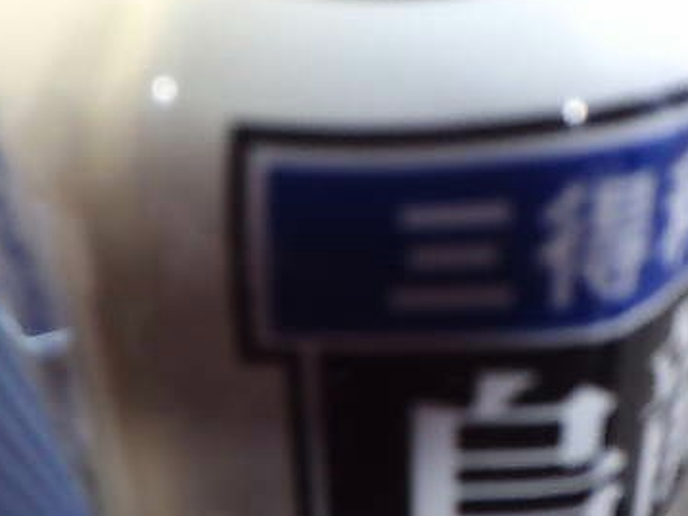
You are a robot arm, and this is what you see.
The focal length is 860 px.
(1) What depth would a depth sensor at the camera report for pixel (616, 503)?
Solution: ~6.3 cm
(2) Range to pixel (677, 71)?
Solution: ~6.6 cm
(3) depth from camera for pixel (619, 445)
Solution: ~6.2 cm
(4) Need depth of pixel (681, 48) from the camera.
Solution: ~7.2 cm
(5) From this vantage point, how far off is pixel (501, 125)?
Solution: ~5.2 cm
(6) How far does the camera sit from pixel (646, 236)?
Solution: ~5.8 cm
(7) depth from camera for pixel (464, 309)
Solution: ~5.2 cm
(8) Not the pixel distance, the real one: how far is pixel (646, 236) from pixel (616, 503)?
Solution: ~2.0 cm
